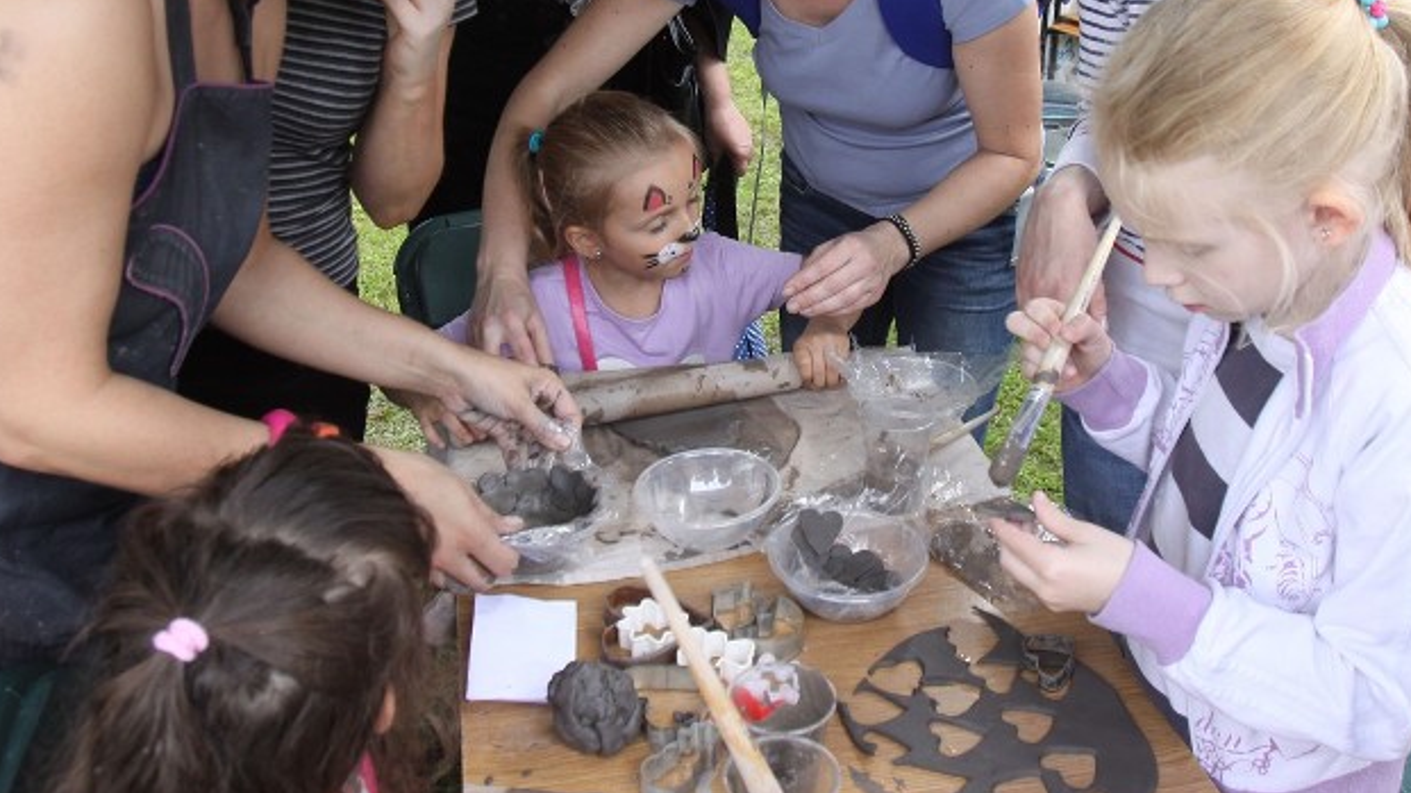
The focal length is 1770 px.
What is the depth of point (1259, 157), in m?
1.183
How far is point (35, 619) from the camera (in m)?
1.220
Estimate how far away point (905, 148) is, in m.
1.848
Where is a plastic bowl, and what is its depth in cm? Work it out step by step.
Location: (855, 537)
Endpoints: (771, 571), (930, 555)
Span in pixels = √((930 - 771)² + (571 - 555)²) = 160 px
Physical span ≈ 12.3 cm
Depth = focal length × physical span / span in pixels = 1770 × 12.3 / 160 = 136.1 cm
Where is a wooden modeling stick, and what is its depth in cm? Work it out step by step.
Location: (1050, 366)
Endpoints: (998, 485), (1119, 214)
Span in pixels = √((1119 - 998)² + (485 - 214)²) = 297 px
Physical span ≈ 22.6 cm
Depth = focal length × physical span / span in pixels = 1770 × 22.6 / 297 = 134.7 cm
